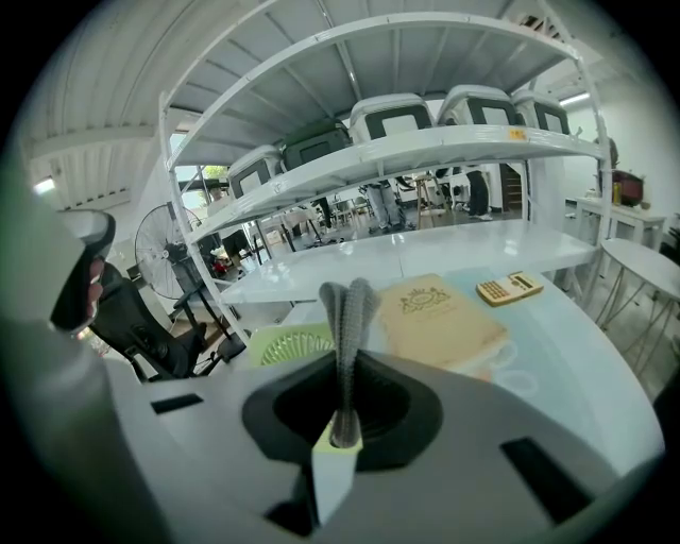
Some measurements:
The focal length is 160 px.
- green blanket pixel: Green blanket not found
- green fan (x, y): Can't see any green fan
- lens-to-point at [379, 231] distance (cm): 288
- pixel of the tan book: [440, 318]
